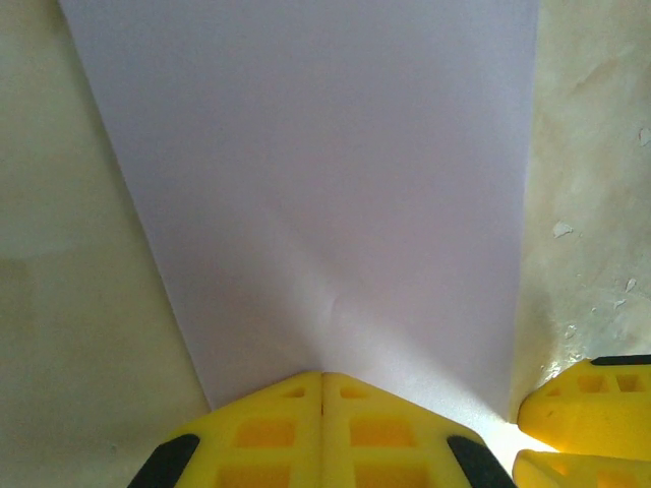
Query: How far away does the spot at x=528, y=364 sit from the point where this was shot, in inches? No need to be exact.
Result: 6 in.
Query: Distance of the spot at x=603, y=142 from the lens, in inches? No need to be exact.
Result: 5 in.
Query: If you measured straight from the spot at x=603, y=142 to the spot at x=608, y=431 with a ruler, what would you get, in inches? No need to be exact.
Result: 4 in.
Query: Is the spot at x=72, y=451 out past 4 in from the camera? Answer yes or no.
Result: No.
